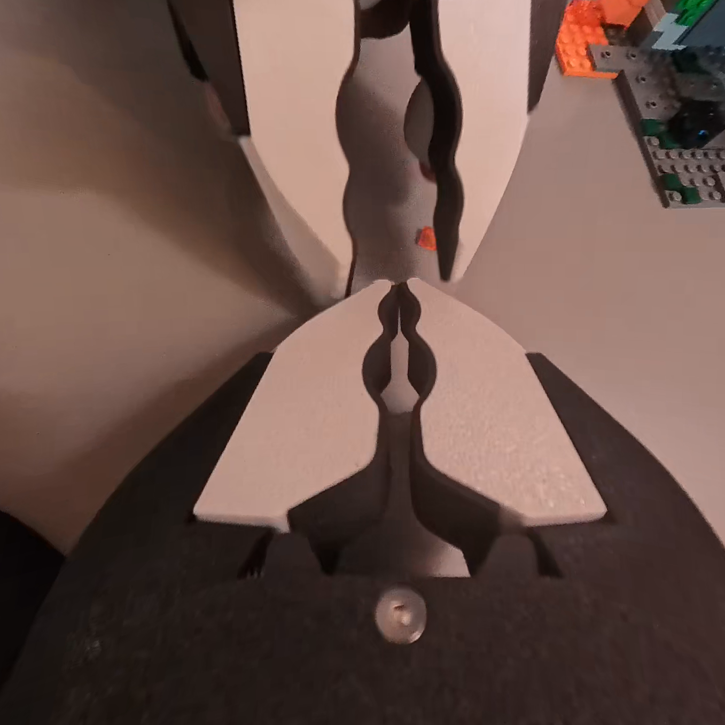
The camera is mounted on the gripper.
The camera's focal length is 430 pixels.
Operator: Find the real distance, not the image one, between the point at 212,46 and the point at 282,521.
Robot: 9.6cm
Operator: Find the real distance, not the image one, between the point at 61,377 and the point at 542,35.
Robot: 17.1cm
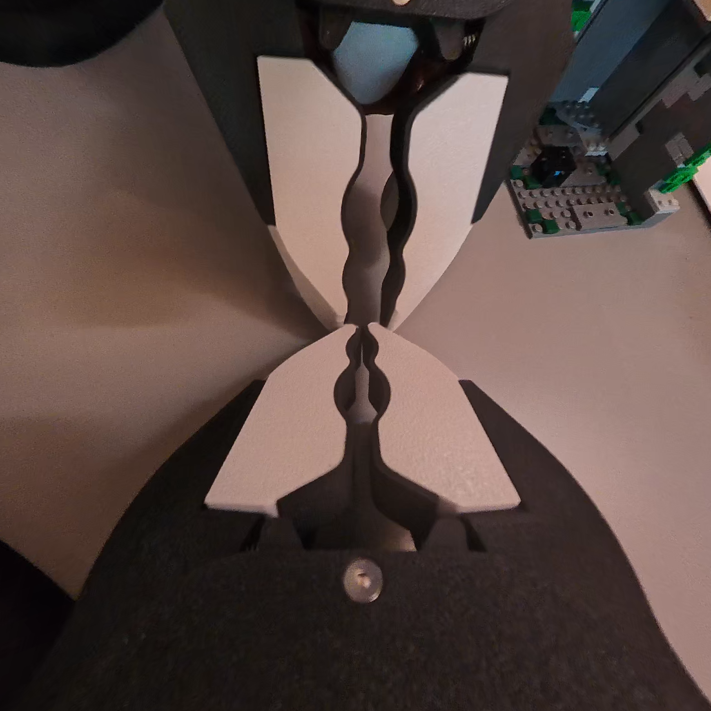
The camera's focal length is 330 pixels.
Operator: Find the real distance, not the image one, between the point at 466,284 and the point at 400,96.
Robot: 9.2cm
Operator: Find the real distance, not the image one, between the point at 518,31 and the point at 122,501.
Robot: 19.1cm
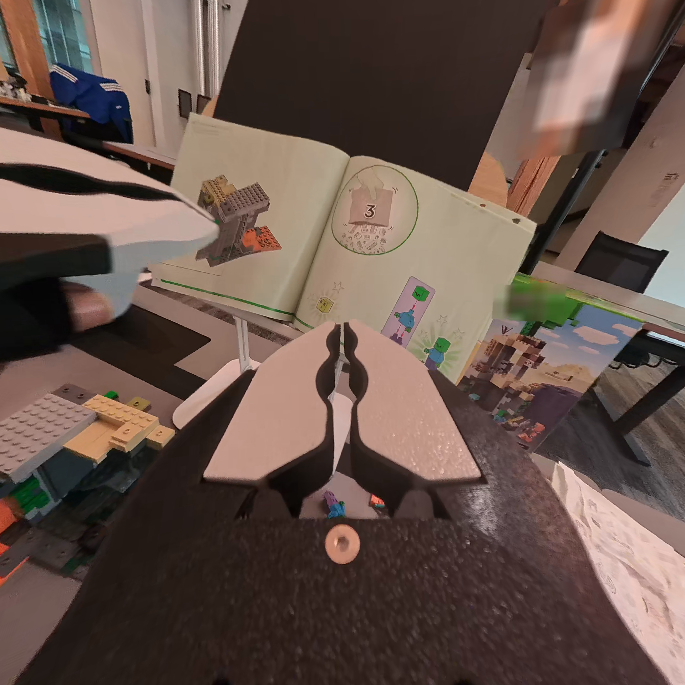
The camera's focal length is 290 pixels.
Operator: Find the real distance, not the image one, between the point at 373,110 and the point at 659,453.
Robot: 258.7cm
Operator: Find the real distance, not the image one, between the point at 556,194 and the point at 141,217.
Robot: 583.4cm
